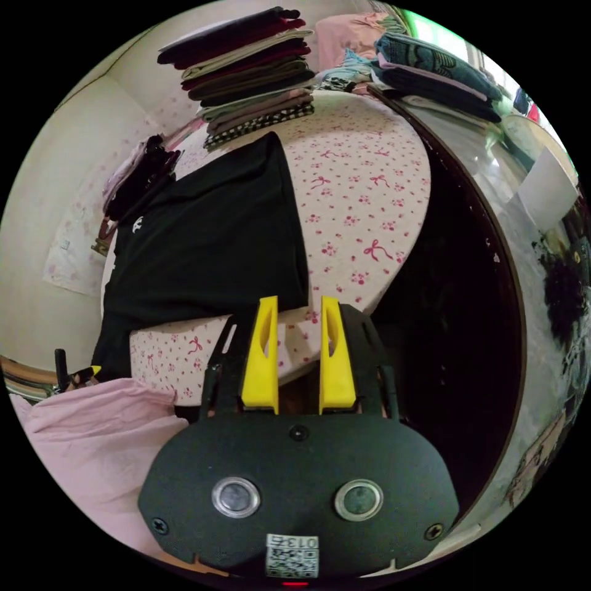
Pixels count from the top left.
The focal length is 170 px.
By my estimate, the surface at (195, 356) is 27.8 cm from the camera.
Going straight from the surface at (190, 398) to the surface at (325, 263) covers 34.8 cm.
A straight line from the surface at (332, 241) to the surface at (180, 306) would be 31.6 cm long.
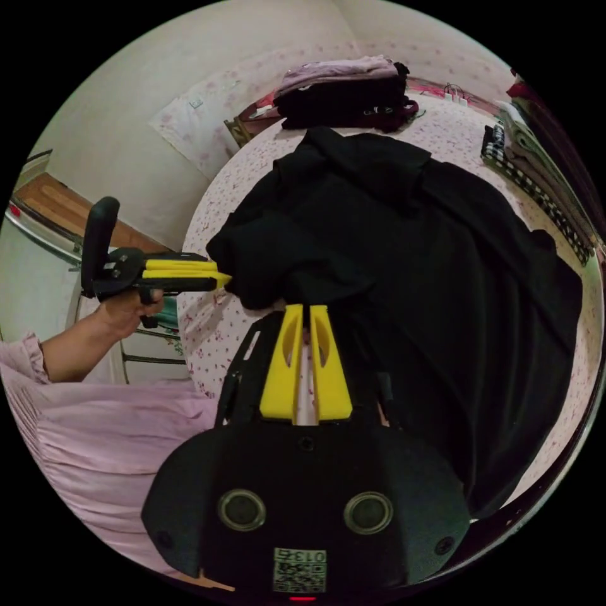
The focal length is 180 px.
By my estimate, the surface at (165, 206) is 151.4 cm from the camera.
Going straight from the surface at (216, 157) to the surface at (425, 421) covers 263.1 cm.
A straight line from the surface at (439, 211) to the surface at (165, 206) would be 250.7 cm long.
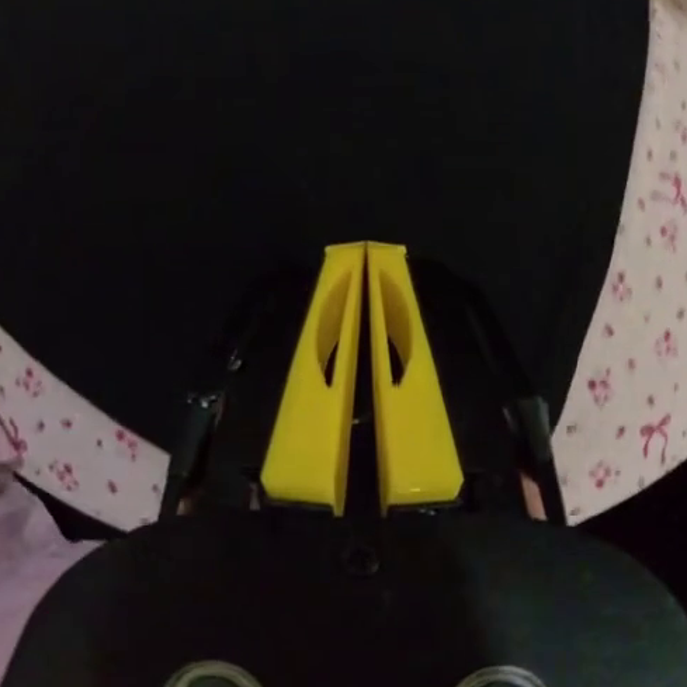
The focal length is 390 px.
By my estimate, the surface at (145, 173) is 21.4 cm from the camera.
Going straight from the surface at (232, 287) to the surface at (149, 214) covers 7.2 cm.
A straight line from the surface at (145, 173) to the surface at (439, 162) would be 18.5 cm long.
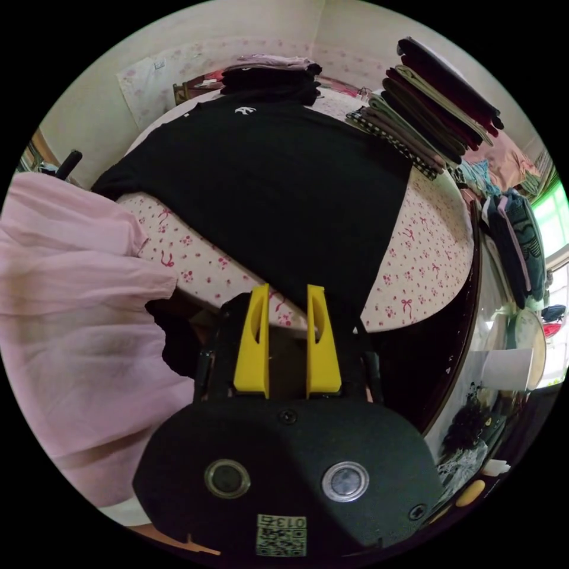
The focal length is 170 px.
By my estimate, the surface at (159, 230) is 26.5 cm from the camera.
Going straight from the surface at (375, 287) to the surface at (267, 147) covers 42.1 cm.
A straight line from the surface at (290, 179) to the surface at (387, 220) would be 23.6 cm long.
